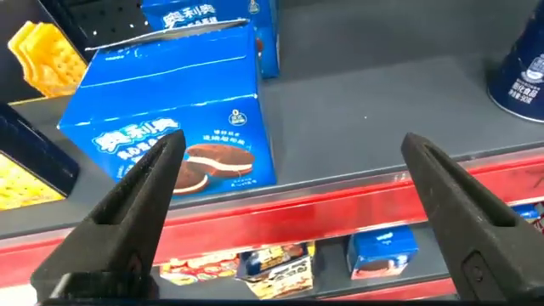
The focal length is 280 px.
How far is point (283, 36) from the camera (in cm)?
32.3
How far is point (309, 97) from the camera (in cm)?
26.1
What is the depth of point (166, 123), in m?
0.151
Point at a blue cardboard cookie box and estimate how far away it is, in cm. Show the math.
Location: (184, 110)
Opposite edges: (65, 134), (259, 104)
Apparent span = √((259 - 65)² + (134 - 104)²) = 196 px
Real span ≈ 10.7 cm
Distance from the camera = focal length · real span / apparent span = 280 · 10.7 / 196 = 15.3 cm
